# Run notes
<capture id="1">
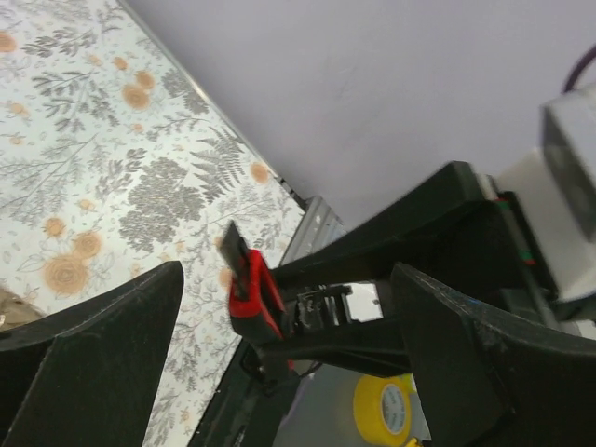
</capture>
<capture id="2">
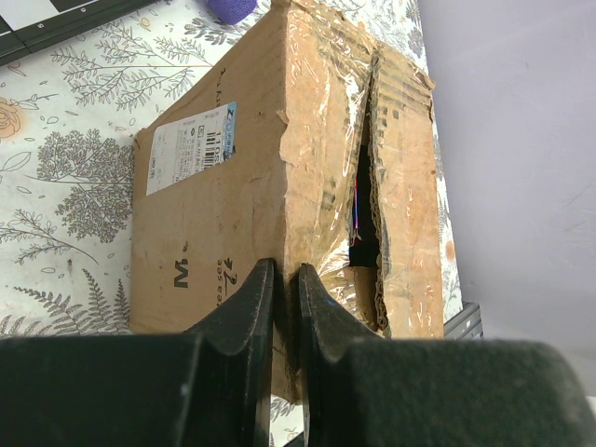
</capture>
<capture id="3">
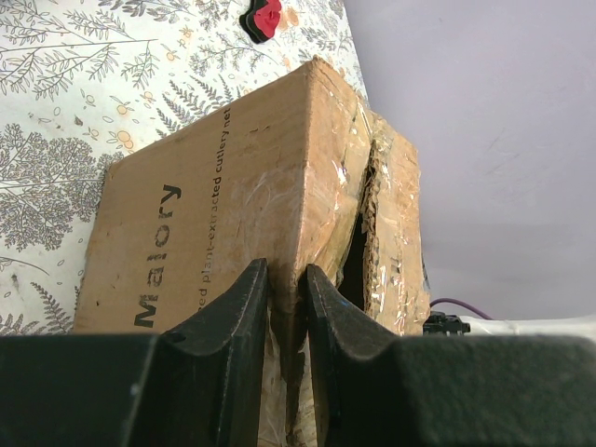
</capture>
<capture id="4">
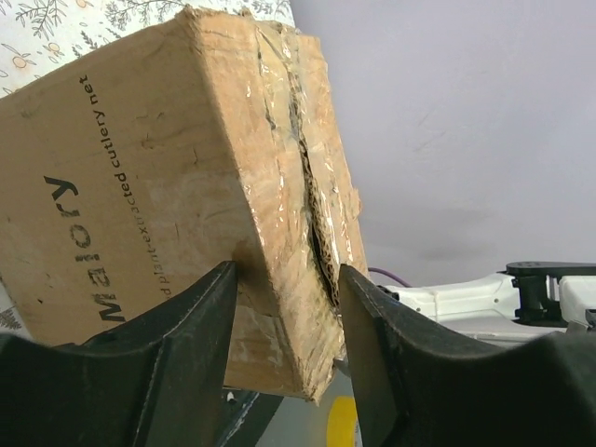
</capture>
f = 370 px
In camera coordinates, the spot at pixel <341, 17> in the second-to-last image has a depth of 0.686 m.
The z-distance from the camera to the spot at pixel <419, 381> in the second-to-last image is 0.031 m.
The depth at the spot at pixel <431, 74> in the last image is 0.668 m.
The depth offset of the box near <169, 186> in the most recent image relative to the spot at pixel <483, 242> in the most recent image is -0.587 m.
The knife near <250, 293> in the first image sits 0.146 m from the camera.
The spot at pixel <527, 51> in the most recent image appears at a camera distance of 0.599 m.
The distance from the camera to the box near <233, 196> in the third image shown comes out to 0.171 m.
